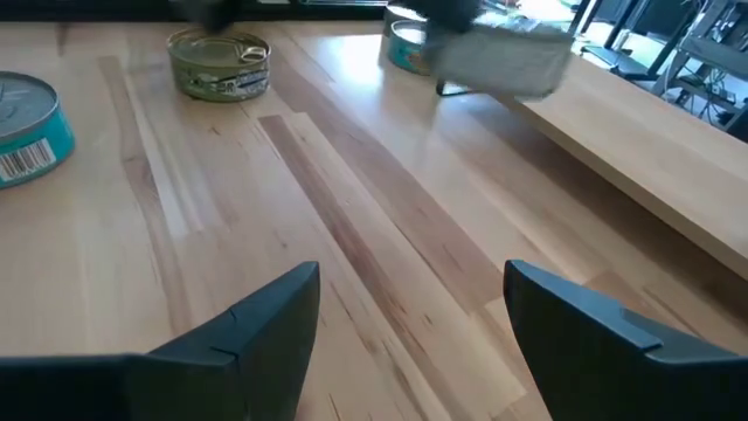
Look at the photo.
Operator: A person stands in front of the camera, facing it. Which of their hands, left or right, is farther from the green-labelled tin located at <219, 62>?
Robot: Left
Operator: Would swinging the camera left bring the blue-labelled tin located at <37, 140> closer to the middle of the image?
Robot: Yes
